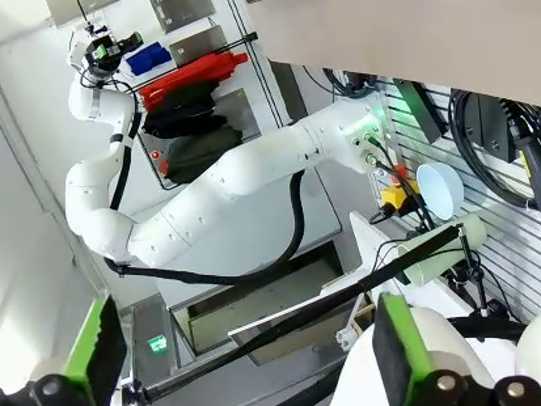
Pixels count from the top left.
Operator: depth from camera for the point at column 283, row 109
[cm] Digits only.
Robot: 459
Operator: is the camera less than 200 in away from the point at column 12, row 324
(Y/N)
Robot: Y
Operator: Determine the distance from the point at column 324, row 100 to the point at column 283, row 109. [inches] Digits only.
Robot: 39
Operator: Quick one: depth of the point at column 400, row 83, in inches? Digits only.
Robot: 34
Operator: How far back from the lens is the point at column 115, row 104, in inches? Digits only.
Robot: 47
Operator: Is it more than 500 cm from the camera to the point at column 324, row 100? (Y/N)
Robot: N
